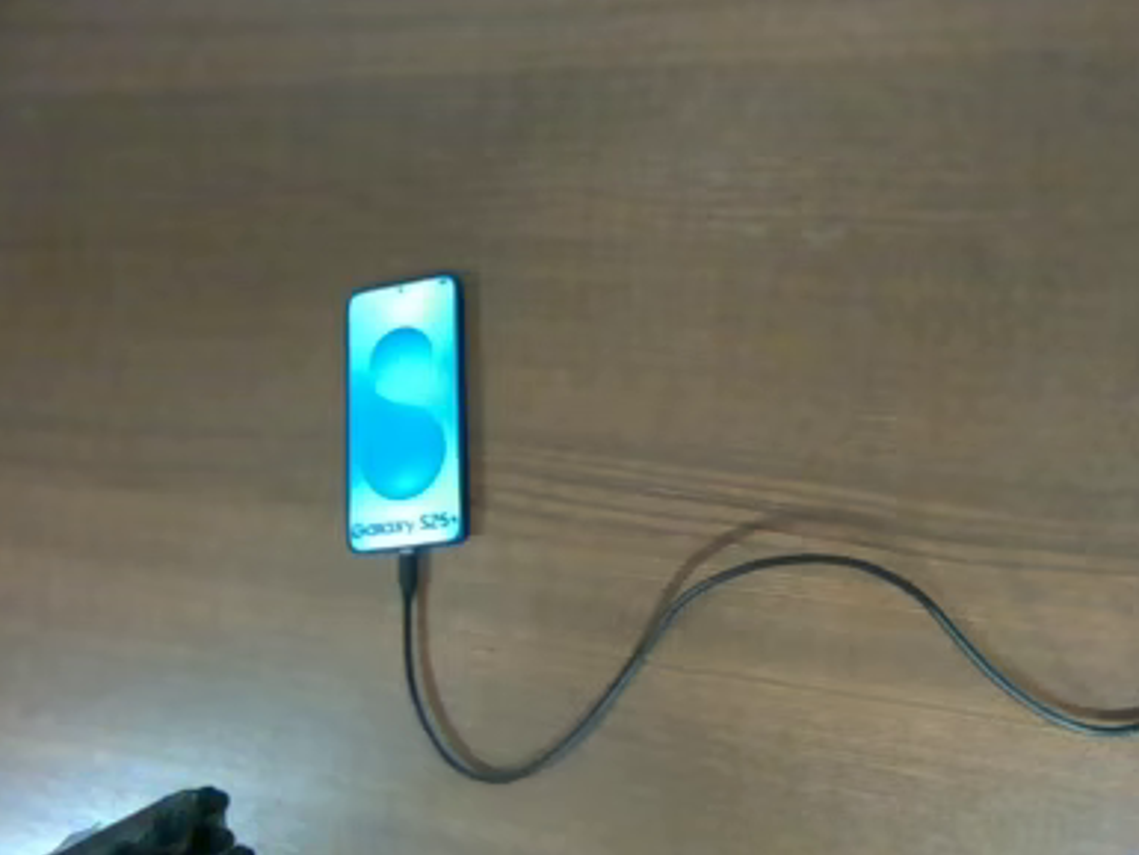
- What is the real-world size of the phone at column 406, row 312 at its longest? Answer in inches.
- My estimate is 6.3 inches.
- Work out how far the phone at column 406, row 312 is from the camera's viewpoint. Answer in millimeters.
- Roughly 565 millimeters.
